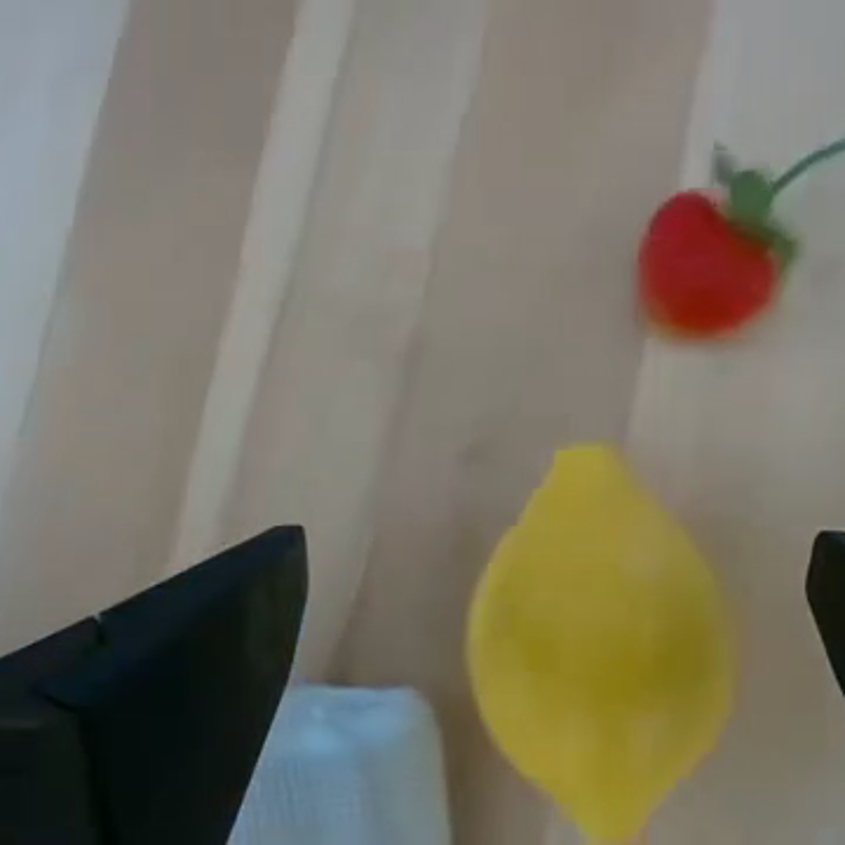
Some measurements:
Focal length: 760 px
The small red stemmed fruit near 707,259 lands on which side, left or right, if the image is flipped side-to-side?
Answer: left
Which way should I slide the picture under the crop box to centre the small red stemmed fruit near 707,259, right or left?
Answer: left
